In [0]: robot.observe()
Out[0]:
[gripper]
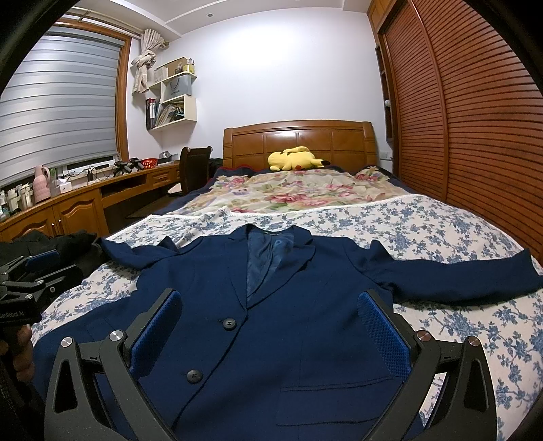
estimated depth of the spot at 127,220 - 49.9 in
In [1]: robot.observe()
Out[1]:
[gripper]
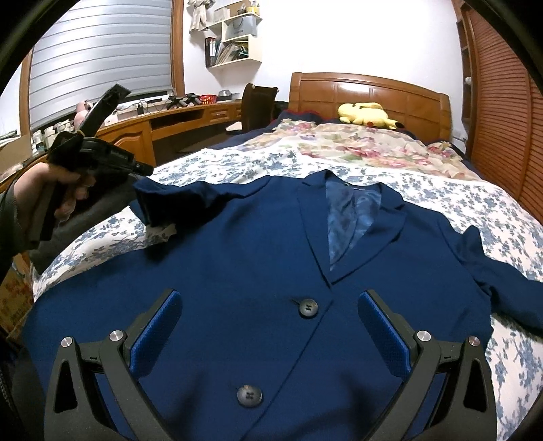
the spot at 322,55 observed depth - 49.6 in
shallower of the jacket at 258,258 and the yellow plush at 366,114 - the jacket
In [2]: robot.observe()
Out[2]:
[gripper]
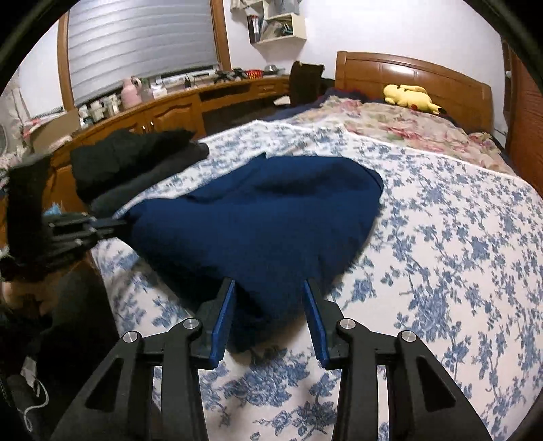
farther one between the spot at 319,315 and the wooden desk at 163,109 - the wooden desk at 163,109
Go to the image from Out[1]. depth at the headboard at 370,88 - 47.5 in
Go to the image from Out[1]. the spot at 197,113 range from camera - 50.4 in
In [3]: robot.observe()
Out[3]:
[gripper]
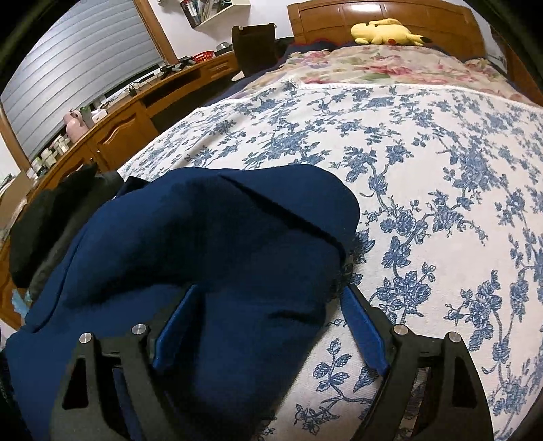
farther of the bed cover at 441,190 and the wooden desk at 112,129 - the wooden desk
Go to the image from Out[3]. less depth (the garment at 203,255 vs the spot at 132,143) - the garment at 203,255
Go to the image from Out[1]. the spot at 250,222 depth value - 12.0 in
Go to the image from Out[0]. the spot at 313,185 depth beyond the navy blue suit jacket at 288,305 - 37.8 in
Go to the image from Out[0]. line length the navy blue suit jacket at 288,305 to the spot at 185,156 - 47.8 in
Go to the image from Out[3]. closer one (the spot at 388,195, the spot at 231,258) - the spot at 231,258
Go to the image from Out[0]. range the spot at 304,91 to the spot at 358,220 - 60.7 in
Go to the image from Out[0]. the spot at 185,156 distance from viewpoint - 47.1 in
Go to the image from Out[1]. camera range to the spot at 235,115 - 62.3 in
